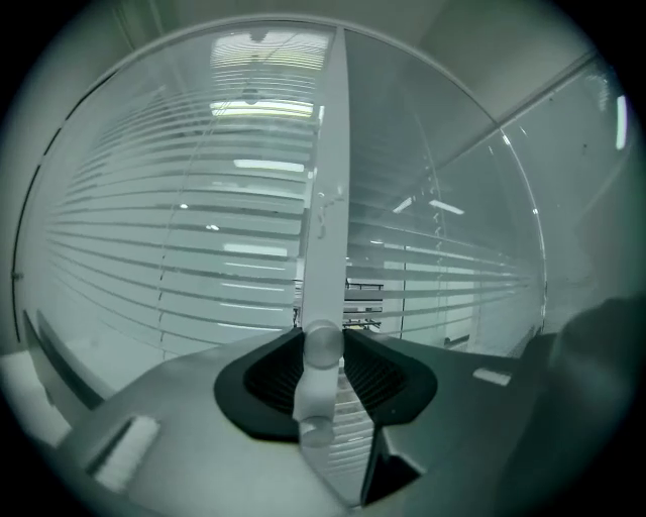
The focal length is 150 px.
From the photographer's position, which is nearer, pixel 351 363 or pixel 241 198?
pixel 351 363

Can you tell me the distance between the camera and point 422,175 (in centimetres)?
19.4

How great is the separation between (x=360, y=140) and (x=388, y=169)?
54 mm

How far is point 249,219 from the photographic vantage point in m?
0.137

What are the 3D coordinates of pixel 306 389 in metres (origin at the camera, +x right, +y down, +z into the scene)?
(-0.013, 0.107, 0.099)

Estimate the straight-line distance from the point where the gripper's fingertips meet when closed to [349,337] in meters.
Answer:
0.020

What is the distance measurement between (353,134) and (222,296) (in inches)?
9.88

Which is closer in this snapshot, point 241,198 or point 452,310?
point 241,198

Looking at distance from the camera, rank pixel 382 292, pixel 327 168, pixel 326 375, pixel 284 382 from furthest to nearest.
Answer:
pixel 382 292 > pixel 327 168 > pixel 326 375 > pixel 284 382

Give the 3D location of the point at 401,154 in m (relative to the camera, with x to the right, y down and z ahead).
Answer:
(0.118, -0.152, 0.190)

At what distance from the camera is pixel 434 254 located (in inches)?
6.99

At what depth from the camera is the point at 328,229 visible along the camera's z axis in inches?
4.69

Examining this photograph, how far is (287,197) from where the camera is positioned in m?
0.146

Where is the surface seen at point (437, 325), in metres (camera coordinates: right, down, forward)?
(0.152, 0.092, 0.164)

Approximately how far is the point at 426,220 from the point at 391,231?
68 mm

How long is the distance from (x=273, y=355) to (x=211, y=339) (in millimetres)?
100

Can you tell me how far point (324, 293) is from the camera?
113 millimetres

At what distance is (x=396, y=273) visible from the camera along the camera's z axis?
0.524ft

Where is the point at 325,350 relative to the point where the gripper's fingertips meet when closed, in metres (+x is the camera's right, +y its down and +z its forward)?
(-0.006, 0.015, -0.010)

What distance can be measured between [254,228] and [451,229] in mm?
269

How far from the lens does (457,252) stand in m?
0.189

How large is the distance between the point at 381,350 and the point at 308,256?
78 mm

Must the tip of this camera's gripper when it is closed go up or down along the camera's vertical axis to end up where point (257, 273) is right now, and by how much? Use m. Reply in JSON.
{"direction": "up", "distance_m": 0.038}

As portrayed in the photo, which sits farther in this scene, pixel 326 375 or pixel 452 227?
pixel 452 227

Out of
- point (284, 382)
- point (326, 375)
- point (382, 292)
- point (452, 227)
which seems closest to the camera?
point (284, 382)

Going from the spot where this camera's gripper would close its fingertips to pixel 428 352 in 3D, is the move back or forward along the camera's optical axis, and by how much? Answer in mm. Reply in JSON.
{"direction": "back", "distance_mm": 57}

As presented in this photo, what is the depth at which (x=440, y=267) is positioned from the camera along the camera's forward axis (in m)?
0.178
